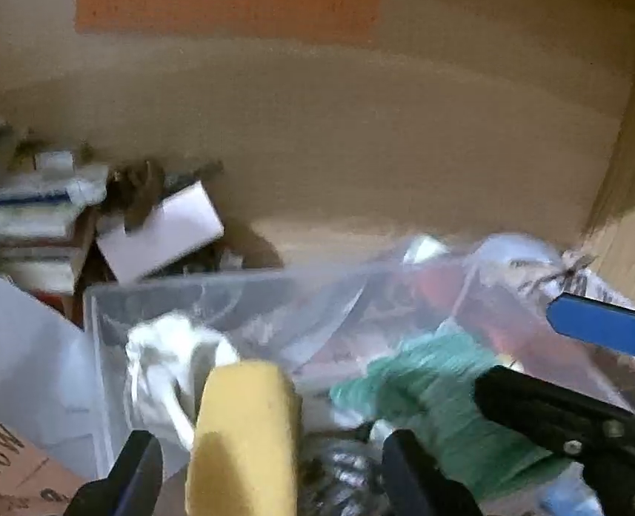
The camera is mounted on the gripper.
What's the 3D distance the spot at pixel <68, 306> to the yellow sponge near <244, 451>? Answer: Roughly 14.8 cm.
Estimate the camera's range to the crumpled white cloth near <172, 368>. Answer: Roughly 17.7 cm.
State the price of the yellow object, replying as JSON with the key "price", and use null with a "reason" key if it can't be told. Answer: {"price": null, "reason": "The price can't be told from the photo."}
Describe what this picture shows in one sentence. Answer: Black gripper fingers and a yellow block-like object are in front of a clear plastic bin holding white and green cloth-like items, with assorted clutter around it and a brown surface behind.
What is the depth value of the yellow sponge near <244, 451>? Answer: Roughly 13.1 cm.
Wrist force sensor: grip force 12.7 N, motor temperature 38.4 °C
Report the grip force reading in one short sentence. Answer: The grip force is 12.7 N.
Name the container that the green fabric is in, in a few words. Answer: A clear plastic bin.
